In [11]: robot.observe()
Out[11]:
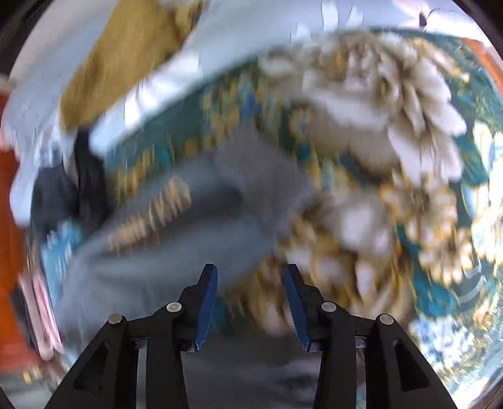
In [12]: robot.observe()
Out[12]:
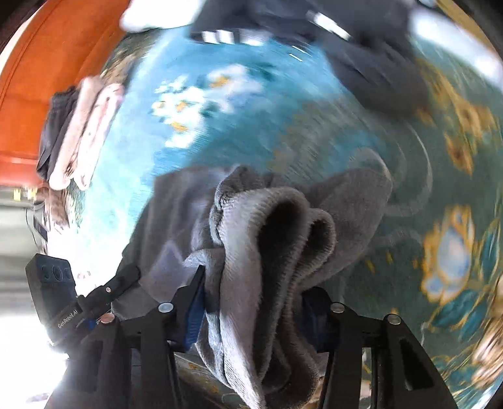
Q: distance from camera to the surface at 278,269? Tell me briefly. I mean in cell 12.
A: 0.080 m, roughly.
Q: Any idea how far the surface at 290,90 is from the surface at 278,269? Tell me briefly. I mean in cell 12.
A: Estimated: 0.182 m.
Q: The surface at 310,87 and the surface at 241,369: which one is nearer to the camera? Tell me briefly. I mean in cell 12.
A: The surface at 241,369 is closest.
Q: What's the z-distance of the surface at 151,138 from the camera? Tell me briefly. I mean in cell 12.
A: Estimated at 0.290 m.
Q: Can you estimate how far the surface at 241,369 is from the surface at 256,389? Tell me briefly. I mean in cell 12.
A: Looks like 0.014 m.
